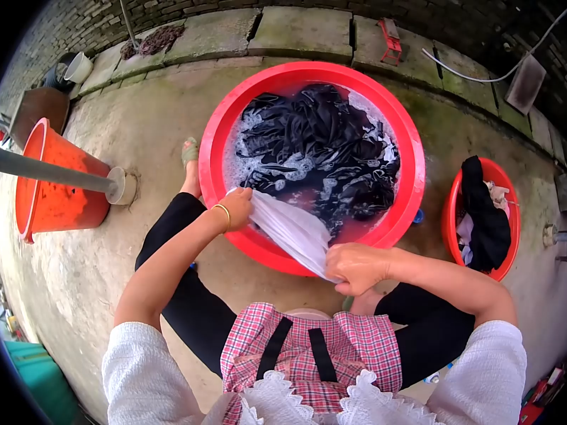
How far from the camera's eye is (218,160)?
2.168ft

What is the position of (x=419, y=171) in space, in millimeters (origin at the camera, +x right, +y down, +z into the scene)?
(432, -133, 595)

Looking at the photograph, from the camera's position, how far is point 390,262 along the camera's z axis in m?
0.305

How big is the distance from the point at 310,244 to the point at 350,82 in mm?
633

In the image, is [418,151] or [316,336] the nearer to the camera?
[316,336]

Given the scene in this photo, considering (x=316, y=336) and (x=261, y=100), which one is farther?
(x=261, y=100)

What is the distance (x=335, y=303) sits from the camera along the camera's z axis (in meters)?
0.748

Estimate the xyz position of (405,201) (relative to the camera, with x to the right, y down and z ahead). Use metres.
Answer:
(0.386, -0.034, 0.618)

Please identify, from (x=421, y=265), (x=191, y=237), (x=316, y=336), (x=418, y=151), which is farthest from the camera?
(x=418, y=151)

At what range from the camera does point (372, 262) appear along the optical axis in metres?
0.312

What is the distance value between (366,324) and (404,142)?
58.4cm

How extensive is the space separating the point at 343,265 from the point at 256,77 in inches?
26.57

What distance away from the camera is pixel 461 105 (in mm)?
820

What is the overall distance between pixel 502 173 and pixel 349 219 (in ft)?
2.614

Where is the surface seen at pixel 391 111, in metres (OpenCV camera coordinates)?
(0.369, -0.357, 0.640)

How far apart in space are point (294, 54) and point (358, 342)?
112.5cm

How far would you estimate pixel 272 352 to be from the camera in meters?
0.401

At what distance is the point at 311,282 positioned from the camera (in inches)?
30.84

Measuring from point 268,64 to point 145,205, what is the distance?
0.850 metres

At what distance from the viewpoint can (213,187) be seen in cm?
62.3

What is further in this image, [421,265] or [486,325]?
[421,265]

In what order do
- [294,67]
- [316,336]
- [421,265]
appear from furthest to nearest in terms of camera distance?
1. [294,67]
2. [316,336]
3. [421,265]

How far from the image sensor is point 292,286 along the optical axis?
2.541ft
